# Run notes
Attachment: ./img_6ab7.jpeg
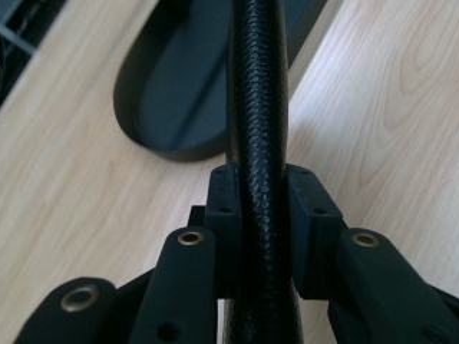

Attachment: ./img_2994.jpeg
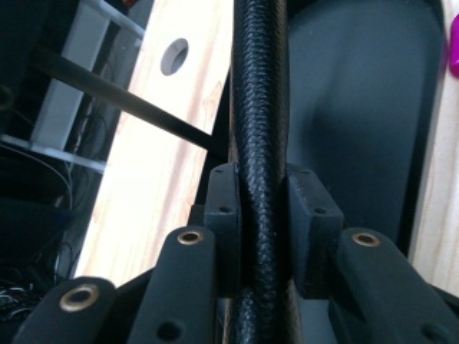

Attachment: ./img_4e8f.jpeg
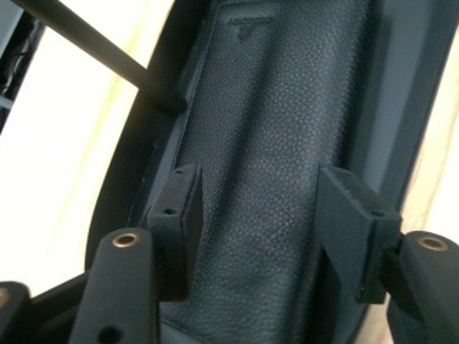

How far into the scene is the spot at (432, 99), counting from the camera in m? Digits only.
0.140

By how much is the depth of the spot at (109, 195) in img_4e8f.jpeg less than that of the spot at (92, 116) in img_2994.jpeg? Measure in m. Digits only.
1.528

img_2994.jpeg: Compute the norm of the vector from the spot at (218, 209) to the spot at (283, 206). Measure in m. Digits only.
0.024

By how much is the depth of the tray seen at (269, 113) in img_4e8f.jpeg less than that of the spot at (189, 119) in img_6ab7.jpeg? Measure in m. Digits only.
0.128

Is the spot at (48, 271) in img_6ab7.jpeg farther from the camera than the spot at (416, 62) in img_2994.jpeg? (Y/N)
Y.

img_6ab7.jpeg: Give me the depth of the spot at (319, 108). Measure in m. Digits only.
0.248

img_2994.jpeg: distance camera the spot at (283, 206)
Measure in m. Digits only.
0.094

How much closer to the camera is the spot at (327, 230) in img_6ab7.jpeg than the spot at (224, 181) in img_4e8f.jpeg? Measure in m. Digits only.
0.098

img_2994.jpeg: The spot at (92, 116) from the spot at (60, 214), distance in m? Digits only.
0.594

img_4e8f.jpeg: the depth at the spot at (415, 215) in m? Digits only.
0.140

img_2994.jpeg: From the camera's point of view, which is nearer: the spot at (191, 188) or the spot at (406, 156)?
spot at (406, 156)

